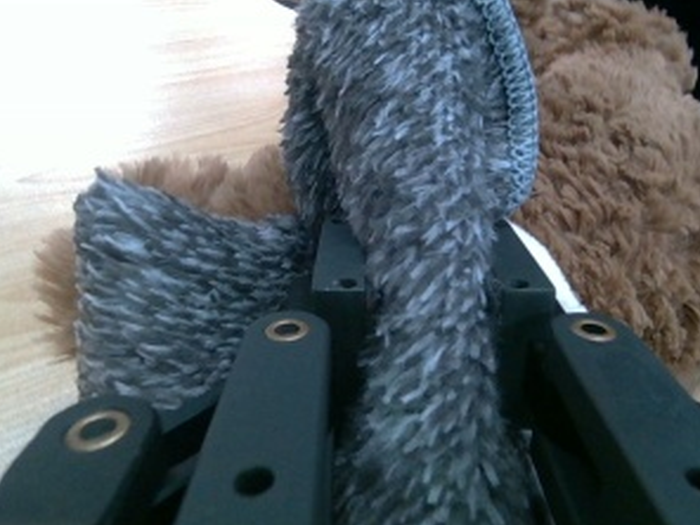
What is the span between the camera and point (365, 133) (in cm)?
9.5

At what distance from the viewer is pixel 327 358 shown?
71mm

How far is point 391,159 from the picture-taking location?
91mm

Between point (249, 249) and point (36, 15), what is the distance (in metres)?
0.266

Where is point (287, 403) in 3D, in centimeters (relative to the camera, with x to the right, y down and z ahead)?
(-0.7, 1.7, 6.2)

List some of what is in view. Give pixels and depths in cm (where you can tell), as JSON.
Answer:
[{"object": "grey knit hat", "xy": [410, 216], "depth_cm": 8.7}, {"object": "bear", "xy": [644, 237]}]

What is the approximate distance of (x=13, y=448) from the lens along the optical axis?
0.162 m

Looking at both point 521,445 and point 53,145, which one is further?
point 53,145

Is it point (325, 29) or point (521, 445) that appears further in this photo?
point (325, 29)

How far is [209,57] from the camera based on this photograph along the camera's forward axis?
31.4 centimetres

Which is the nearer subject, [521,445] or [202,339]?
[521,445]

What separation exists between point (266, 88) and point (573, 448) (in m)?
0.287

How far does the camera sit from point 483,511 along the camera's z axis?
6.8 centimetres

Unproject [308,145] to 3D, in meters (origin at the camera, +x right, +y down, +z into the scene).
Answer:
(-0.009, -0.027, 0.118)

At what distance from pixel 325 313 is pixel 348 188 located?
0.088 feet

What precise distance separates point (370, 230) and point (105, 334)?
0.211 ft

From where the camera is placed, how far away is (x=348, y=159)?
98mm

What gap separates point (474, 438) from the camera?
0.241ft
